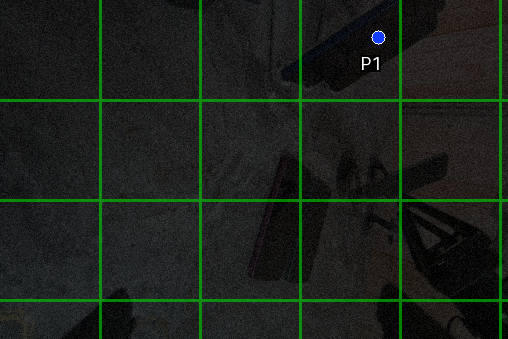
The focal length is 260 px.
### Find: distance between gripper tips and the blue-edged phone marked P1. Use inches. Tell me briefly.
Looks like 9.9 inches.

